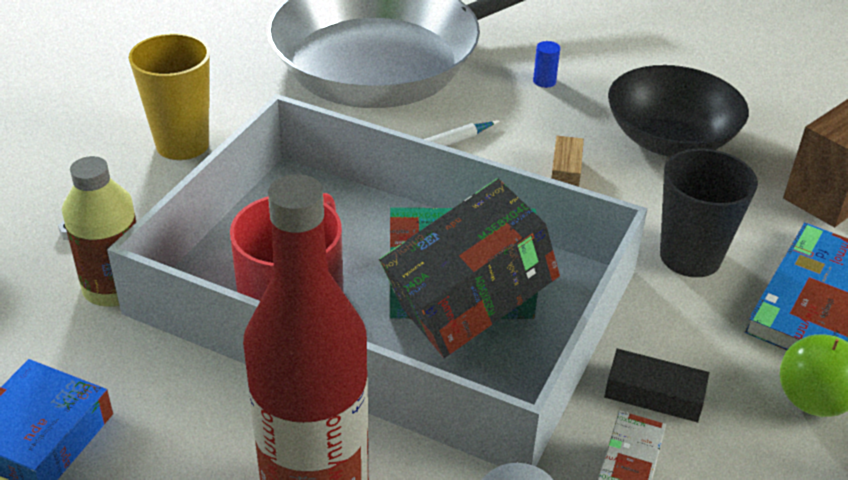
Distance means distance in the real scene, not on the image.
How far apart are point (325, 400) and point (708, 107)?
67.8 centimetres

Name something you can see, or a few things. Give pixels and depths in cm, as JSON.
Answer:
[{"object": "cylinder", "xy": [546, 64], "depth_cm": 120.9}]

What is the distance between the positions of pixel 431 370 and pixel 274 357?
188 mm

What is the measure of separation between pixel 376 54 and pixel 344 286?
1.280 feet

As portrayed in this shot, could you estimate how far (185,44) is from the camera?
1.09m

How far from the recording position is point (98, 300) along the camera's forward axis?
94.6 cm

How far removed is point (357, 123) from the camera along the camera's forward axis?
1037 mm

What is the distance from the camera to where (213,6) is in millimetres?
1347

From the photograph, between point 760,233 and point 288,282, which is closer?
point 288,282

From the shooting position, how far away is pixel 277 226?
0.60 meters

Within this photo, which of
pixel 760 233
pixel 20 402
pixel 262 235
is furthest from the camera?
pixel 760 233

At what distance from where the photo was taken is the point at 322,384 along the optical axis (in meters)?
0.65

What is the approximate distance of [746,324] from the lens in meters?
0.95

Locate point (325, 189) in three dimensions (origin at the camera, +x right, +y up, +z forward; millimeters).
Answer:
(-97, 50, 1076)

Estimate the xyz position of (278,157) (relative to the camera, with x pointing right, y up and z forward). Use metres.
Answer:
(-0.148, 0.084, 1.105)

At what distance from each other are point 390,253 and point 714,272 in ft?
1.09

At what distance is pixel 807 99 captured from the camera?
1.22m

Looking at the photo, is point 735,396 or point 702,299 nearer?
point 735,396
